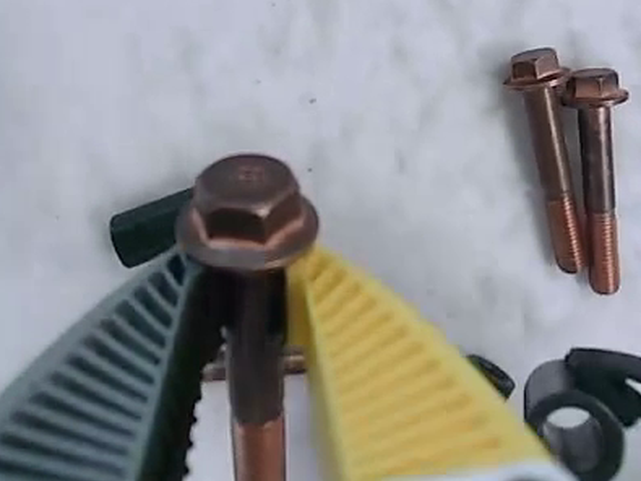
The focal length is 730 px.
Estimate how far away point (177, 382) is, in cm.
9.6
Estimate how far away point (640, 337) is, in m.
0.25
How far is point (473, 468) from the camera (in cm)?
8.1
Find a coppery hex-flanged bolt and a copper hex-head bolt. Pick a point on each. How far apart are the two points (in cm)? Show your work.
Coppery hex-flanged bolt: at (537, 72), depth ≈ 22.2 cm
Copper hex-head bolt: at (594, 91), depth ≈ 22.0 cm
Difference across the image ≈ 1.7 cm
Depth difference = 22.2 − 22.0 = 0.2 cm
Straight-line distance = √(difference across the image² + depth difference²) = √(1.7² + 0.2²) = 1.7 cm
